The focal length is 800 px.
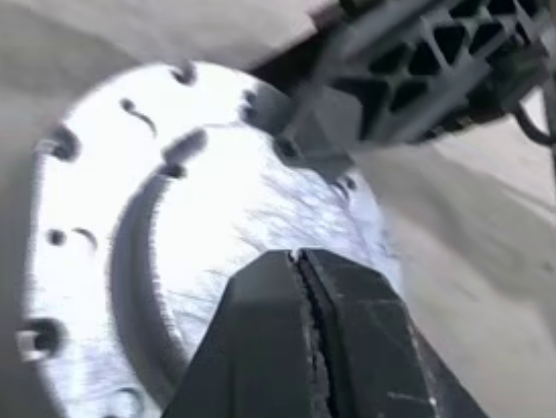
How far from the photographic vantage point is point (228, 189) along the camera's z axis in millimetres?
163

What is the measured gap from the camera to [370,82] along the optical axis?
0.19 m

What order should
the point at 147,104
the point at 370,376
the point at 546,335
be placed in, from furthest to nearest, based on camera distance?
1. the point at 546,335
2. the point at 147,104
3. the point at 370,376

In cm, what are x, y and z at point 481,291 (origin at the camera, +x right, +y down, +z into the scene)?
(7.4, 3.0, 29.9)

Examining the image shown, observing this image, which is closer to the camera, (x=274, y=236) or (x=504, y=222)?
(x=274, y=236)

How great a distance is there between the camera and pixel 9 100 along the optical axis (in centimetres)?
24.3

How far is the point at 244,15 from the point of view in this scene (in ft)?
1.20

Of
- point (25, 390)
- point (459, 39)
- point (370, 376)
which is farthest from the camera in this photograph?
point (459, 39)

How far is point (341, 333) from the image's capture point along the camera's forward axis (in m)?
0.07

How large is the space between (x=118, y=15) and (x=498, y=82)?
0.16 m

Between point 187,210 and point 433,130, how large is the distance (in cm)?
9.3

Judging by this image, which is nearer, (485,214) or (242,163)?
(242,163)

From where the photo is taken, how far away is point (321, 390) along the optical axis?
0.07 m

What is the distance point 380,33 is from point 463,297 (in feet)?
0.41

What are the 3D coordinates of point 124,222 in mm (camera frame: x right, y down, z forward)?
(-28, 2, 142)

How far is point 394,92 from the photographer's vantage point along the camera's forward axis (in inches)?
7.79

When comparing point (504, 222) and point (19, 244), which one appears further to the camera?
point (504, 222)

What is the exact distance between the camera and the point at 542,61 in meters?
0.23

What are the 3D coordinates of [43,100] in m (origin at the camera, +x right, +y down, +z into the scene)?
(-0.075, -0.035, 0.251)

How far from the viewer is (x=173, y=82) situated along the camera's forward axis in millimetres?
171

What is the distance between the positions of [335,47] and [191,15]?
15.9 centimetres

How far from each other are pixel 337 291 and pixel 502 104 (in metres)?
0.16

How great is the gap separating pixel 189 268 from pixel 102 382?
2.6 cm
